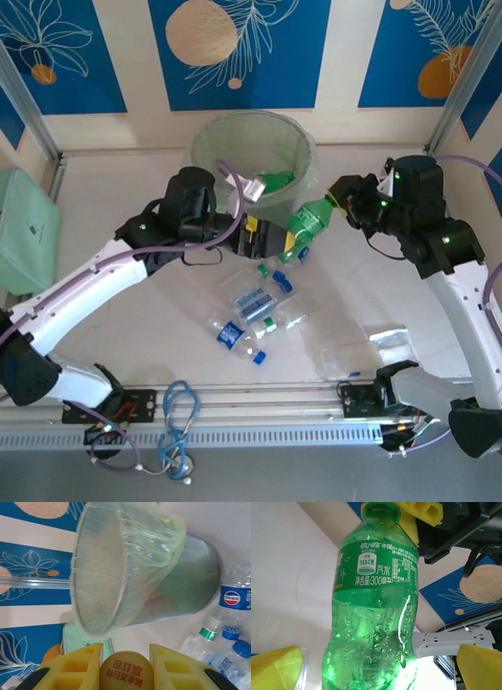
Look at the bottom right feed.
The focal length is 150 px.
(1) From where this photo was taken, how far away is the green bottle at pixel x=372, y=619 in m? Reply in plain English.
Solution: Maybe 0.082 m.
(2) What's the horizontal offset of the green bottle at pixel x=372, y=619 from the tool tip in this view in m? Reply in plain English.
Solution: Just about 0.004 m to the left.
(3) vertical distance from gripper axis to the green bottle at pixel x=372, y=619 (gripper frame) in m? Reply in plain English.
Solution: Go 0.025 m up.
